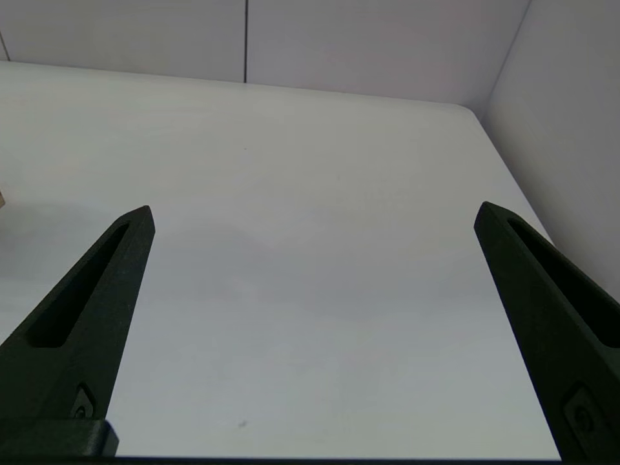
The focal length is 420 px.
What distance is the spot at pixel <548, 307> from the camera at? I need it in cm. 9.1 centimetres or so.
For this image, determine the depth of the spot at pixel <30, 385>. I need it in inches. About 2.5 inches from the camera.
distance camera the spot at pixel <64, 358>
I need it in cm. I'd estimate 6.9 centimetres.
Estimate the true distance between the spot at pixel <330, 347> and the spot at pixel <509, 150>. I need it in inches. About 17.5 inches apart.
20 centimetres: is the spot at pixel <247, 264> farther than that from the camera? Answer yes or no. yes
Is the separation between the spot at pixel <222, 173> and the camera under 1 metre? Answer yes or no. yes
